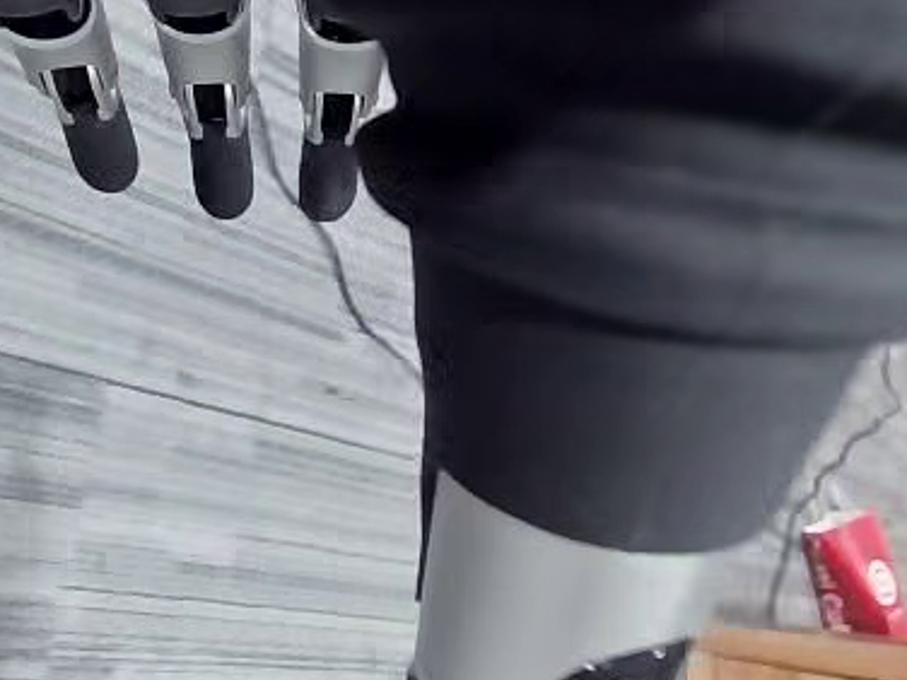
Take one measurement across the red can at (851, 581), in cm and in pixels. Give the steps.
Physical span ≈ 14.5 cm
Endpoints: (813, 592), (892, 571)
Apparent span = √((892 - 813)² + (592 - 571)²) = 82 px
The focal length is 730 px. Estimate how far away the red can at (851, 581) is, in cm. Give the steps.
Distance from the camera = focal length × physical span / apparent span = 730 × 14.5 / 82 = 129.1 cm
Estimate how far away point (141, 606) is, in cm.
62.3
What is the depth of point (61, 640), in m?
0.583
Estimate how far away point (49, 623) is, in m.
0.578
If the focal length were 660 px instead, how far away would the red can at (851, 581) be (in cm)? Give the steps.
Distance from the camera = focal length × physical span / apparent span = 660 × 14.5 / 82 = 116.7 cm
